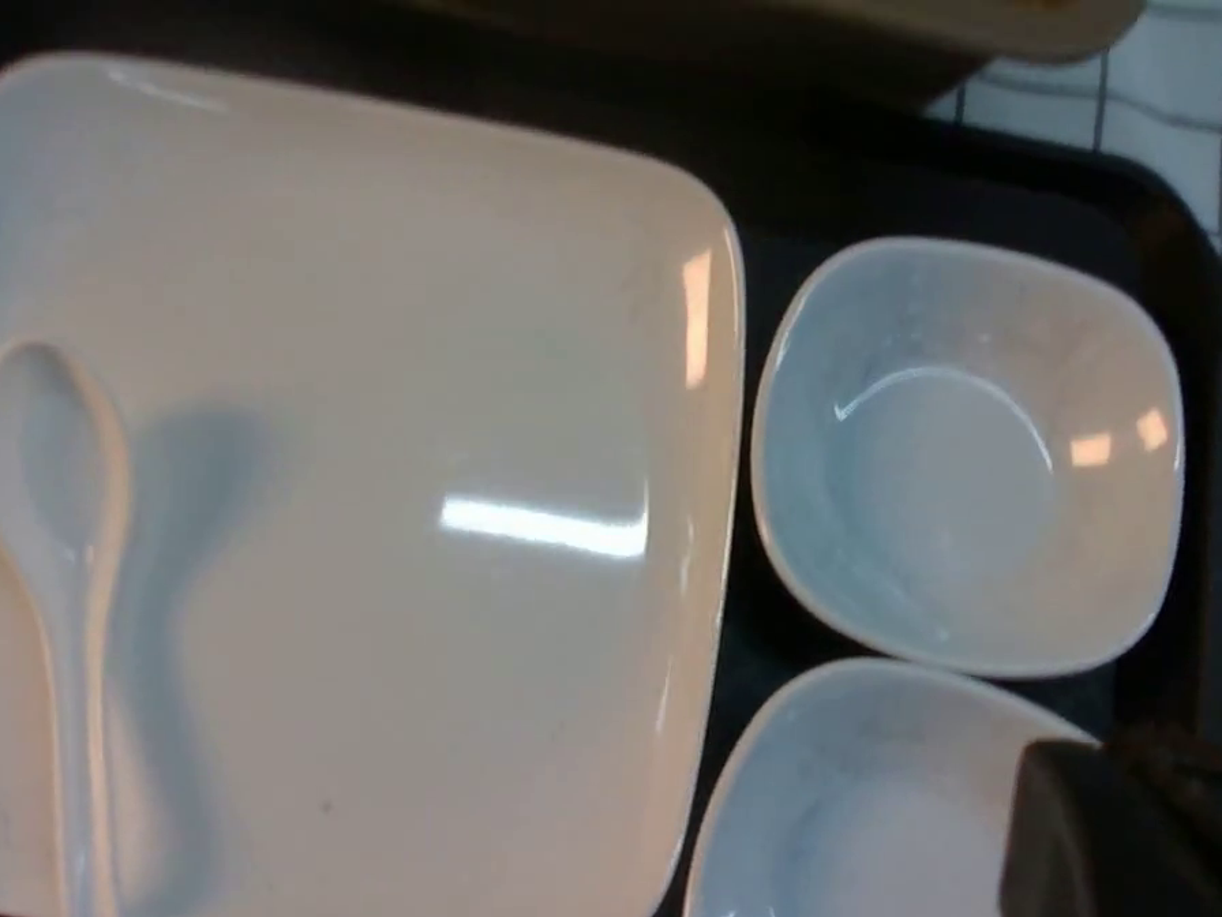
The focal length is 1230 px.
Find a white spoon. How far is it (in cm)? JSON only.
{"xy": [49, 452], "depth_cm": 36.0}
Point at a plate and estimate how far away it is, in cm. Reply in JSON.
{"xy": [394, 302], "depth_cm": 37.9}
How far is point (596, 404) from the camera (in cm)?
37.9
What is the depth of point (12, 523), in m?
0.355
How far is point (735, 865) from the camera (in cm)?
34.7
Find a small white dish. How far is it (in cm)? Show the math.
Pixel: (970, 445)
Endpoints: (755, 415), (1180, 500)
Size in pixels = √((1180 − 755)² + (500 − 415)²) = 433 px
Physical size ≈ 12.9 cm
Depth = focal length × physical size / size in pixels = 1230 × 12.9 / 433 = 36.6 cm
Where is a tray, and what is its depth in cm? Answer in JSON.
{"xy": [831, 172], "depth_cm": 41.0}
